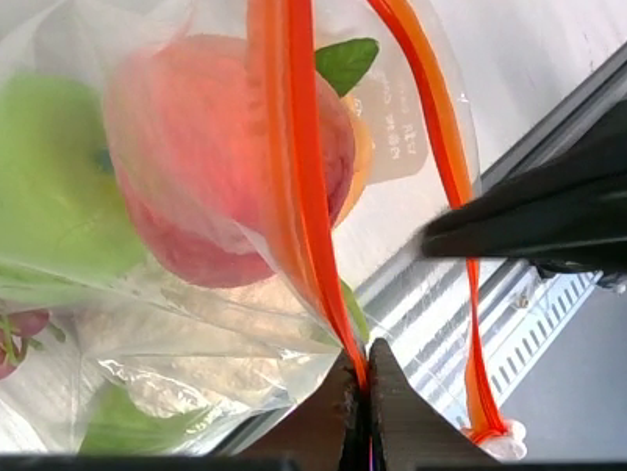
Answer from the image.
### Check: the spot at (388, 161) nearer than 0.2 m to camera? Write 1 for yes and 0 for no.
0

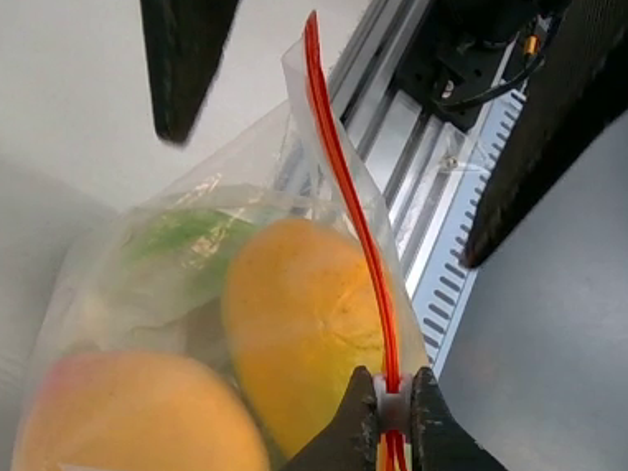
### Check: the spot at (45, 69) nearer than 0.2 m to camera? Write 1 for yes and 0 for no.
0

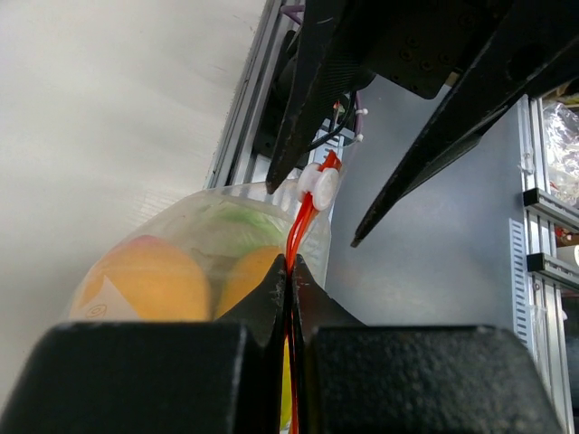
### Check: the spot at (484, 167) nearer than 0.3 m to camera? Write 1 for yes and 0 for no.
0

